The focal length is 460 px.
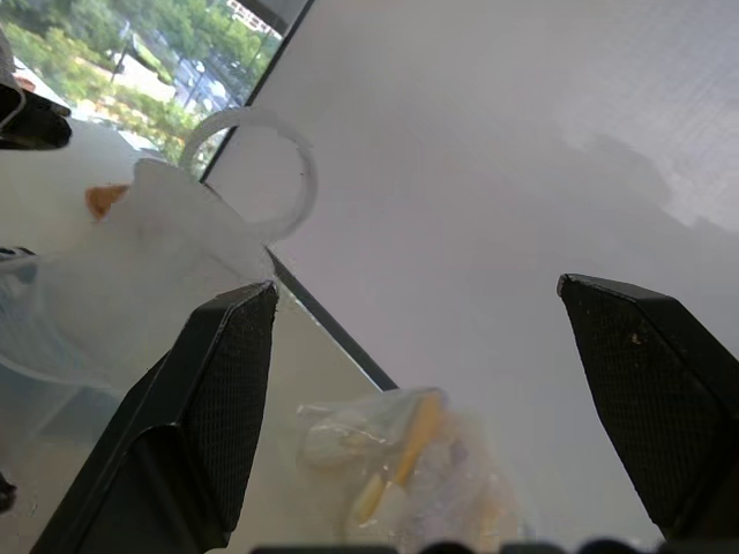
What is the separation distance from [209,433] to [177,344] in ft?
0.05

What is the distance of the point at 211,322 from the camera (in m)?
0.07

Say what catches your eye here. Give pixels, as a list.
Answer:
- plunger [254, 174]

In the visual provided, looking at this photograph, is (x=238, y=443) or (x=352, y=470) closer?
(x=238, y=443)

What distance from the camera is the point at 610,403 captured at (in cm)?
8.4

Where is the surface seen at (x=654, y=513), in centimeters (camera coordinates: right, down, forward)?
(4.5, 3.7, 7.1)

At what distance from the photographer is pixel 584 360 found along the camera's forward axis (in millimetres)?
94

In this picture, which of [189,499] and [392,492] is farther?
[392,492]

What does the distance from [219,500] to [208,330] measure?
25 millimetres

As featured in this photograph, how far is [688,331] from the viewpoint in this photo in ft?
0.23

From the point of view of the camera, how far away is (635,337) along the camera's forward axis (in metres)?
0.07

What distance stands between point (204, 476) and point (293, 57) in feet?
3.08

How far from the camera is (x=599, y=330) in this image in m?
0.09

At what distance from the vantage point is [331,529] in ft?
1.10

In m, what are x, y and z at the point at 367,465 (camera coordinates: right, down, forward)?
(0.003, 0.156, 0.379)

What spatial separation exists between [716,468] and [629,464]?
1.8 centimetres

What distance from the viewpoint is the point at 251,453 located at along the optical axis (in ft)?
0.26
